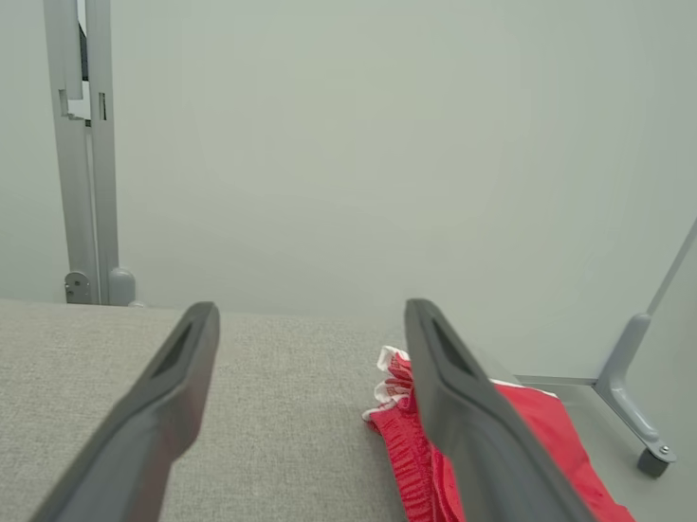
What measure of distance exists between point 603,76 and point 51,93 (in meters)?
0.767

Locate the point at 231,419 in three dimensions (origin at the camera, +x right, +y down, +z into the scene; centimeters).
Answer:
(-7.7, 10.4, 29.7)

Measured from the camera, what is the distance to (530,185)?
0.775 meters

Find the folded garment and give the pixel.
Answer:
(565, 450)

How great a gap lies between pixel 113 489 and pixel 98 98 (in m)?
0.647

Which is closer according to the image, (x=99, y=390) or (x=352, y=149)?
(x=99, y=390)

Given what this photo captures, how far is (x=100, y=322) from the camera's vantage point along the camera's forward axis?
14.17 inches

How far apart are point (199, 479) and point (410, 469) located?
0.381ft

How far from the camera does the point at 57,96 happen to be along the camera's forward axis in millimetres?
570

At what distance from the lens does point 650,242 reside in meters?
0.888

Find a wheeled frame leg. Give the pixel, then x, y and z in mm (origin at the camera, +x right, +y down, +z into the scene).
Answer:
(636, 422), at (563, 318, 964)

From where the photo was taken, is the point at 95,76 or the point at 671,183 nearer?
the point at 95,76

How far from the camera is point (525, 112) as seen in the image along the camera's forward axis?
28.22 inches

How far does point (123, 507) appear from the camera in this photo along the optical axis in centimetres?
5.9

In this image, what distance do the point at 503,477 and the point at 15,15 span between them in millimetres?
702

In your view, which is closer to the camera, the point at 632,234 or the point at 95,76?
the point at 95,76

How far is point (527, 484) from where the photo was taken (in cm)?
7.1

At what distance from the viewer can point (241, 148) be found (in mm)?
648

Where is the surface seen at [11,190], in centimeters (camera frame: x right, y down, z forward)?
(-47.0, -9.9, 60.0)
